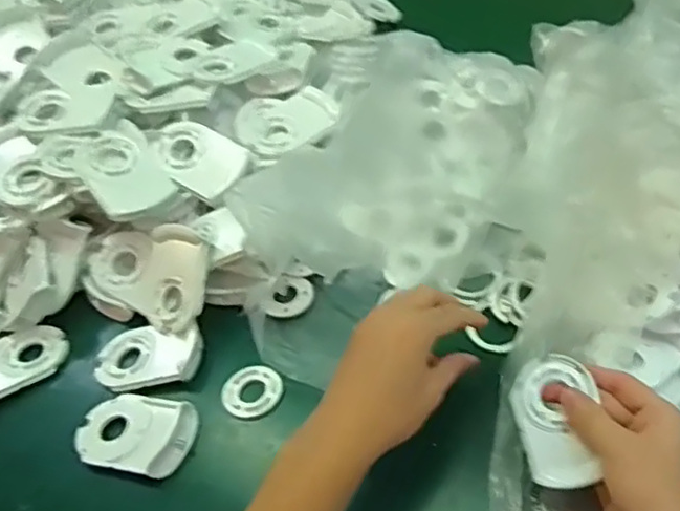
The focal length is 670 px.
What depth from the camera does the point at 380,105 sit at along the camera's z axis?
647mm

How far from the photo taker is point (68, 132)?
2.136 feet

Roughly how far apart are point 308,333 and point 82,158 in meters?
0.240

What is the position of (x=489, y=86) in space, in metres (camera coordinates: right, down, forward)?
(0.147, -0.161, 0.649)

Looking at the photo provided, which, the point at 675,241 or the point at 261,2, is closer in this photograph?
the point at 675,241

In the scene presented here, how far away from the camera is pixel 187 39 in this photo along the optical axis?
0.730m

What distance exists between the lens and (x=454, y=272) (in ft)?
1.833

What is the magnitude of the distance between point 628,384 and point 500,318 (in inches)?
5.46

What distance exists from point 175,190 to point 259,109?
0.110m

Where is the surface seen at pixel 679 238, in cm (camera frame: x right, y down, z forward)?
(26.9, -1.5, 49.7)

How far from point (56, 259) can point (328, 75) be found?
0.296 metres

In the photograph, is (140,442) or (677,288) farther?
(140,442)

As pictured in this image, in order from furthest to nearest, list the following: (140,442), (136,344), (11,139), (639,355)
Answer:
(11,139) > (136,344) > (140,442) > (639,355)

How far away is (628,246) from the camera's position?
0.459 meters

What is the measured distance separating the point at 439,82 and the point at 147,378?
369mm

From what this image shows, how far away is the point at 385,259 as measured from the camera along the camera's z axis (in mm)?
576

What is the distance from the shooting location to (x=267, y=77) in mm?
680

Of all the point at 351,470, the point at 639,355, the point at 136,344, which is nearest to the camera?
the point at 351,470

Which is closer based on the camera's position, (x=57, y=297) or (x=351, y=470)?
(x=351, y=470)

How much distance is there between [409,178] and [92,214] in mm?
280

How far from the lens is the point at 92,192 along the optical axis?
2.002 feet

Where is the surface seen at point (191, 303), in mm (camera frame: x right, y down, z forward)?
(-113, 41, 574)

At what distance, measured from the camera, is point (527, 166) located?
0.557 meters
